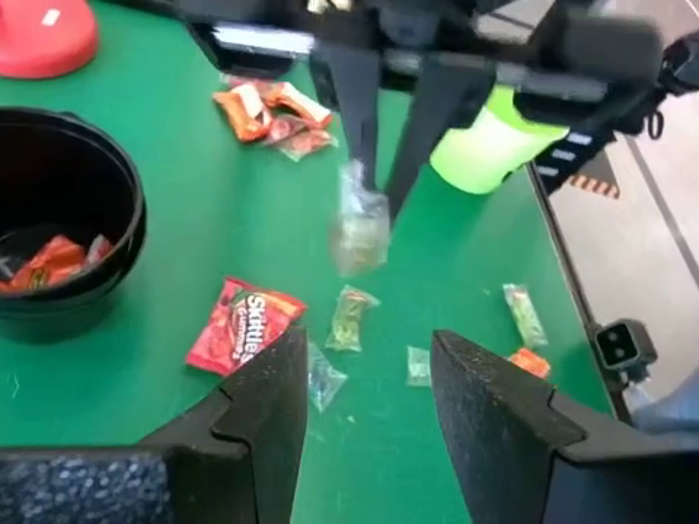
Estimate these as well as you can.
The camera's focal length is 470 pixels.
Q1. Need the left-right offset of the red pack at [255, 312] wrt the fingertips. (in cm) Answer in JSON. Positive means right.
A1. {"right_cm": -7.4}

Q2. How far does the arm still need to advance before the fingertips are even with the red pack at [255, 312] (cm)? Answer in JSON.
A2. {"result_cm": 27.0}

